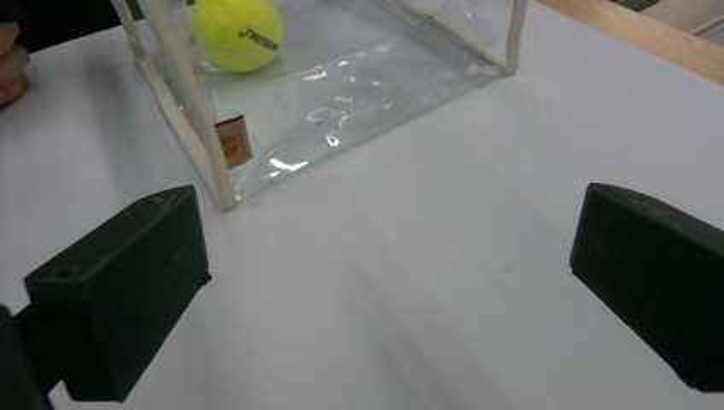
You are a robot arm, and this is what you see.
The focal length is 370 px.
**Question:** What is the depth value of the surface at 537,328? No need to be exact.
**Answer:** That's 18 centimetres.

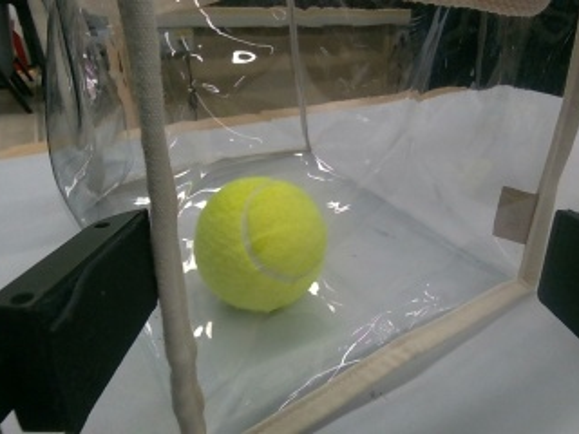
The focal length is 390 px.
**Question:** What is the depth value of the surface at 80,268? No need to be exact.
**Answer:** That's 7 centimetres.

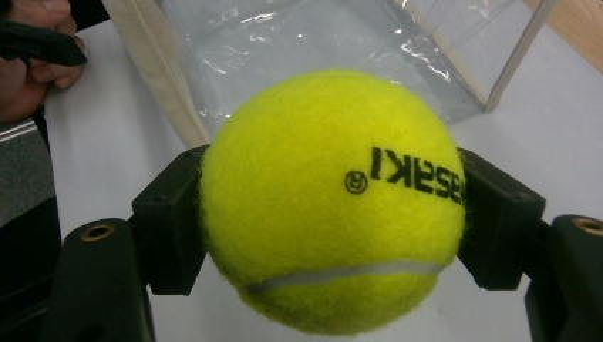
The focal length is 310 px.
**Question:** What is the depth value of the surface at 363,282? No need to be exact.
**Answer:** That's 6 centimetres.

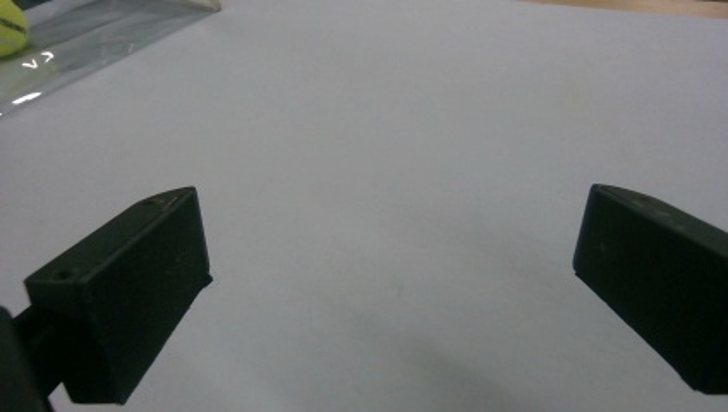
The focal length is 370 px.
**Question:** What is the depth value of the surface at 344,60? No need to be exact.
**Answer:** That's 31 centimetres.

